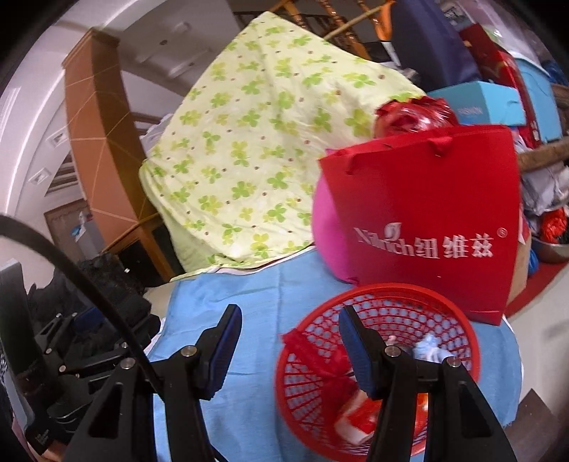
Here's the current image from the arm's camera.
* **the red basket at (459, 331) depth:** 0.190 meters
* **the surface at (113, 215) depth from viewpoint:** 0.977 meters
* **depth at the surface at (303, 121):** 0.739 meters
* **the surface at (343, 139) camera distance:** 0.655 meters
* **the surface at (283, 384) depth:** 0.217 meters
